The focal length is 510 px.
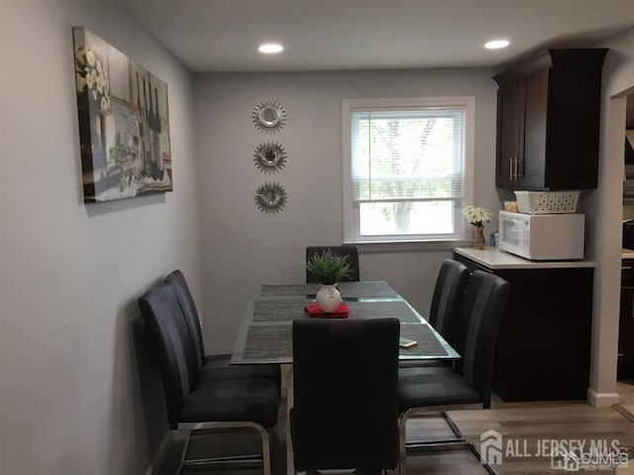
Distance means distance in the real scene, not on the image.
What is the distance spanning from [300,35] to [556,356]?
2670 mm

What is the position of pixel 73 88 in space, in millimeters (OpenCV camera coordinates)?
(-853, -522, 1790)

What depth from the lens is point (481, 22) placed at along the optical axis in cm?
281

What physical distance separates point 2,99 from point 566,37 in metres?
3.10

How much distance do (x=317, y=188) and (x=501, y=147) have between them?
4.91 ft

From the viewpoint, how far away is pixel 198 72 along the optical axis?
158 inches

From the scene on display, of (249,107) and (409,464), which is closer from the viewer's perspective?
(409,464)

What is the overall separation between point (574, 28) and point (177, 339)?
2815 mm

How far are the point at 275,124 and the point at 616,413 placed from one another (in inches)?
125

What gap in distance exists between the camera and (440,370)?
2.76m

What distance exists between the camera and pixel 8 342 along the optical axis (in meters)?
1.35

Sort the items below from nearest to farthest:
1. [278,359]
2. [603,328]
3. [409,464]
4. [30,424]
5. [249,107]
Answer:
[30,424] → [278,359] → [409,464] → [603,328] → [249,107]

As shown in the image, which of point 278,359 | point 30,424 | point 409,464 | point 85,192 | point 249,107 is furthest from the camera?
point 249,107

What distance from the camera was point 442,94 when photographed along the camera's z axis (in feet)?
13.5

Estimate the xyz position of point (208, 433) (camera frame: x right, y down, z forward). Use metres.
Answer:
(-0.67, 1.21, 3.15)

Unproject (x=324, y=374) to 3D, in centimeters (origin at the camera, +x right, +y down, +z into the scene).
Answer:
(3, 53, 196)

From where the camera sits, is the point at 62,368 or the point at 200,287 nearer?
the point at 62,368

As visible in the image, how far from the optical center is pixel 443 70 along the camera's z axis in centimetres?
409

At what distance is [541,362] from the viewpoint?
346 centimetres

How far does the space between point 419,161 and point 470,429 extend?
82.4 inches

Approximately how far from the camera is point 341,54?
137 inches

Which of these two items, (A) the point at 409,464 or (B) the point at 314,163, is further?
(B) the point at 314,163

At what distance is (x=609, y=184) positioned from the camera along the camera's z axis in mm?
3293
